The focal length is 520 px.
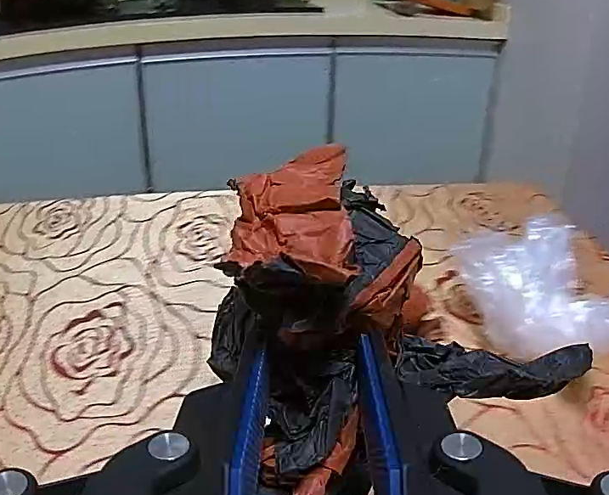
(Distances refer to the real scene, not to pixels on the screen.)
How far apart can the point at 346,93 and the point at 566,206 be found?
492 millimetres

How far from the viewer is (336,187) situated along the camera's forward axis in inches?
4.58

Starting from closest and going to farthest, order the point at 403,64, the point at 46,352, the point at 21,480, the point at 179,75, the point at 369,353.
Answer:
1. the point at 21,480
2. the point at 369,353
3. the point at 46,352
4. the point at 179,75
5. the point at 403,64

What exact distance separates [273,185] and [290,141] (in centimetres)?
91.5

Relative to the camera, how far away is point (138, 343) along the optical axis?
0.312m

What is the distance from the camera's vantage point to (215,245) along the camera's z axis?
0.412 metres

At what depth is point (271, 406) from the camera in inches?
4.52

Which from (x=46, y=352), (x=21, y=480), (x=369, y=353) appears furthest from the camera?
(x=46, y=352)

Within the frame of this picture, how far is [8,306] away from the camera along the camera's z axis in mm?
331

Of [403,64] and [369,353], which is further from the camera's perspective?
[403,64]

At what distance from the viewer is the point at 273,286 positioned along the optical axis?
0.107 meters

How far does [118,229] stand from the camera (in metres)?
0.428

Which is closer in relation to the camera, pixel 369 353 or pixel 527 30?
pixel 369 353

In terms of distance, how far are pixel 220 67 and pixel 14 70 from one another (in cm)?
38.5

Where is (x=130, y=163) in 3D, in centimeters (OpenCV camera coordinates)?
(-33.0, -15.7, 94.7)

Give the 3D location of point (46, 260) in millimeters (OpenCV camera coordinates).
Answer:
(-206, 12, 382)

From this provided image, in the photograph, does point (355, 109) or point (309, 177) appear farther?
point (355, 109)

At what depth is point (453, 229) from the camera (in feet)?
1.461

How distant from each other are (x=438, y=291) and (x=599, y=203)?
79.9cm

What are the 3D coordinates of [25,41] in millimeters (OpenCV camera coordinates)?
(-492, -357, 777)

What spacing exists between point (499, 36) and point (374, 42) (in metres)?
0.288

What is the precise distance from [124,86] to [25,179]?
271 mm

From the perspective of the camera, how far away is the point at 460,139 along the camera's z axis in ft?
3.653
